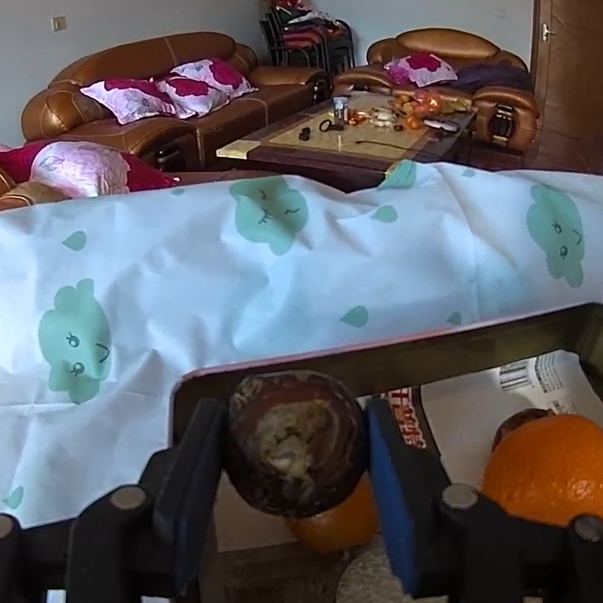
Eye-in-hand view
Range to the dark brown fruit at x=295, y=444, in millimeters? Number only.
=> 100
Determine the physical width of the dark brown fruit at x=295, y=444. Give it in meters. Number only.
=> 0.035
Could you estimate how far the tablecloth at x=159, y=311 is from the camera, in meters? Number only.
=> 0.223
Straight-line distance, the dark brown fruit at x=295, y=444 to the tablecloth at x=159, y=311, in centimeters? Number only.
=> 14.4
